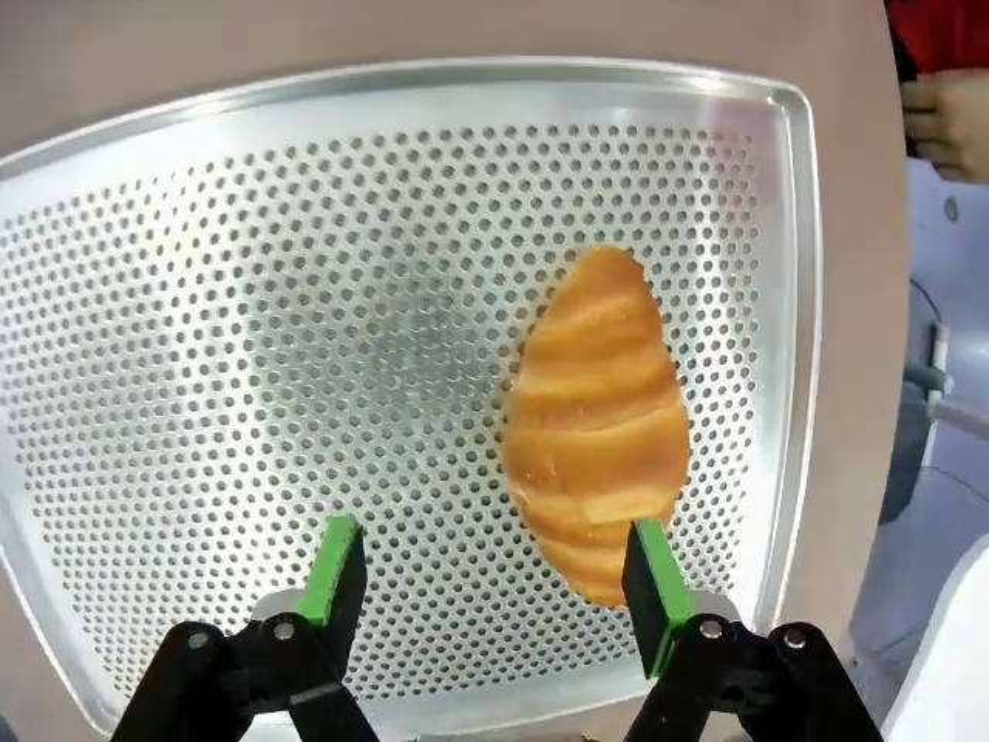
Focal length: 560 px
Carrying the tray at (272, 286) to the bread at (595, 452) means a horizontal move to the right in the frame.
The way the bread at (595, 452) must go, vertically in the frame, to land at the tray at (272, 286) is up.
